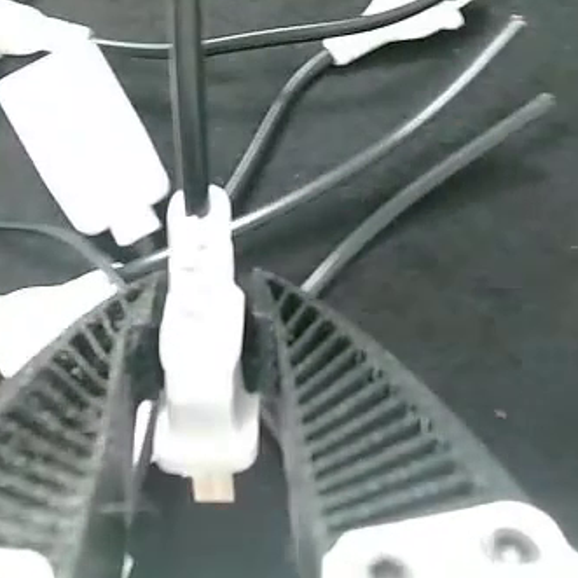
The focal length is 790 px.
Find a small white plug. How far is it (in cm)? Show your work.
Location: (206, 433)
Opposite edges: (159, 344), (241, 344)
Span in the image = 241 - 159 = 82 px
Real span ≈ 1.2 cm
Distance = focal length · real span / span in the image = 790 · 1.2 / 82 = 11.6 cm
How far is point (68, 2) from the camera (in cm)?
25.3
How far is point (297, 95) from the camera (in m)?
0.241
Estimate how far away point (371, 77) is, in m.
0.242
